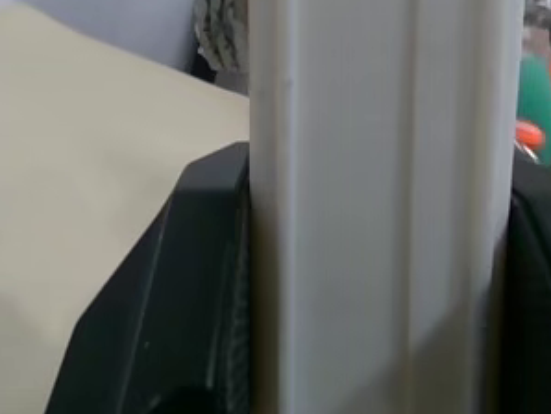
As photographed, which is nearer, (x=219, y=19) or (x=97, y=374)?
(x=97, y=374)

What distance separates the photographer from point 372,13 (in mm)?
69

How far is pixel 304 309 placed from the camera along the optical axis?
73mm

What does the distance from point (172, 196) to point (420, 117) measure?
0.03 m

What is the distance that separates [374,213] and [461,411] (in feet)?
0.07

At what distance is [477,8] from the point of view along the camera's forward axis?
0.07 m

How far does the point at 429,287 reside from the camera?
7.2cm

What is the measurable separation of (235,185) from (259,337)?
0.62 inches

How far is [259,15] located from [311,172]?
0.02m

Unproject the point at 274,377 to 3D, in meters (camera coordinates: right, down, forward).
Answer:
(0.000, 0.017, 0.076)

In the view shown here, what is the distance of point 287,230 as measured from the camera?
0.07 metres

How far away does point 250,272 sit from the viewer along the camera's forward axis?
76 millimetres

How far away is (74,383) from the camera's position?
0.06 m

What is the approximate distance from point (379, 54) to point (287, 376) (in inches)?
1.31

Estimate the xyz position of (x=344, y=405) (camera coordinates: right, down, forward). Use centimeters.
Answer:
(0.7, 2.0, 7.6)

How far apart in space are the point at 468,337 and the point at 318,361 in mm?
15

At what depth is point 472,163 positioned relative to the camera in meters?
0.07

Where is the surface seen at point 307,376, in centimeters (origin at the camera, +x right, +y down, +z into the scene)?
(0.3, 1.7, 7.5)

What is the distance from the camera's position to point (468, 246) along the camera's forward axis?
0.07 meters
